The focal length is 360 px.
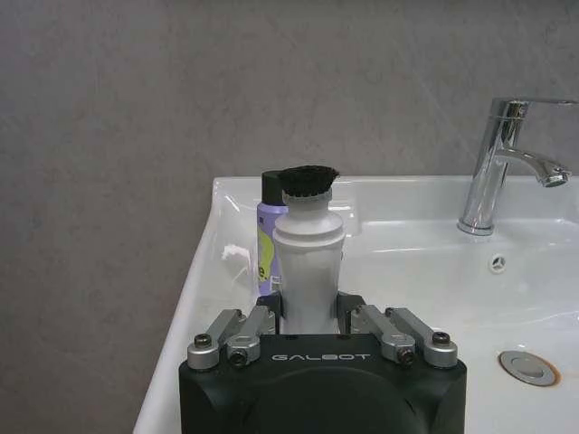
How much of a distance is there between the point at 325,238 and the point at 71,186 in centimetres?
48.3

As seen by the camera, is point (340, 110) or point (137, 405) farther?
point (137, 405)

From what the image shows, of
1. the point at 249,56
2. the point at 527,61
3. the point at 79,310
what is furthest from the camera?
the point at 79,310

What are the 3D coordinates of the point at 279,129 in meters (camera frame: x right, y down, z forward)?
(-0.018, -0.135, 0.522)

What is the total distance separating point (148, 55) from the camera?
472 mm

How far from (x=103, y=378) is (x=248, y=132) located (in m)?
0.515

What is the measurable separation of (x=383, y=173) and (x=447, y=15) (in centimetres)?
23.4

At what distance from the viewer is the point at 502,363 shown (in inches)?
17.74

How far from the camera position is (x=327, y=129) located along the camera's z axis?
0.530m

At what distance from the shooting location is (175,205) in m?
0.545

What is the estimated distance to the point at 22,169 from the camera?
1.656 ft

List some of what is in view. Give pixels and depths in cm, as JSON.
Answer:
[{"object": "black cap", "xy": [271, 188], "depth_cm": 31.7}]

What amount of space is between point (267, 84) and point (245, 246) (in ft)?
0.751

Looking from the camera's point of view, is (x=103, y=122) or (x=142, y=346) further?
(x=142, y=346)

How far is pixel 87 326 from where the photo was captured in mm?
603

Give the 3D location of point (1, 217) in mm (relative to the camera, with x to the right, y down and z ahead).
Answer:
(-430, -7, 525)

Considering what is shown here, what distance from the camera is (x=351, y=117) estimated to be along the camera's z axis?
1.731ft

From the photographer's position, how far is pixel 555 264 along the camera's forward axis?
1.645 ft
